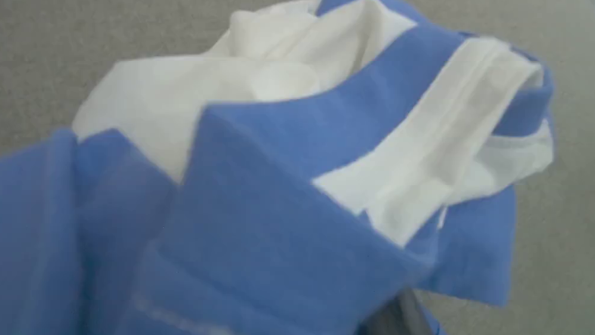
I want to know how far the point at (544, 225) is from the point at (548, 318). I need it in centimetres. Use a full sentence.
The distance from the point at (544, 225) to the point at (548, 318) is 5.2 cm.
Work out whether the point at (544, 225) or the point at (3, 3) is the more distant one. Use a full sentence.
Seen from the camera, of the point at (544, 225) and the point at (3, 3) the further one is the point at (544, 225).
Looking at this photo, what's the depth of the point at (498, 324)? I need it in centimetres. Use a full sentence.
The photo places the point at (498, 324) at a depth of 14.3 cm.
